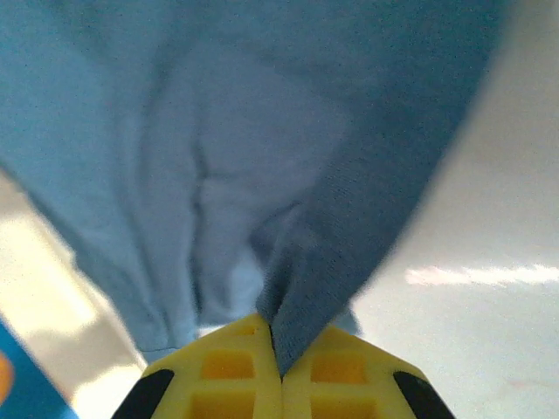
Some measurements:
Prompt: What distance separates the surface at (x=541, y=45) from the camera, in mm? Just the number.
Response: 88

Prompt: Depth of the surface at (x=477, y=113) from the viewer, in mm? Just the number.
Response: 106

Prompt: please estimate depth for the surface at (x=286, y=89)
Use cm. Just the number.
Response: 14.5

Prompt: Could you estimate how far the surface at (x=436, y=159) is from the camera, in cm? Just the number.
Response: 12.0

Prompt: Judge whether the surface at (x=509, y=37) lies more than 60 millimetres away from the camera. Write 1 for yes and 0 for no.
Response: 1

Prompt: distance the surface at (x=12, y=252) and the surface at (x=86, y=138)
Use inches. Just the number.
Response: 21.6

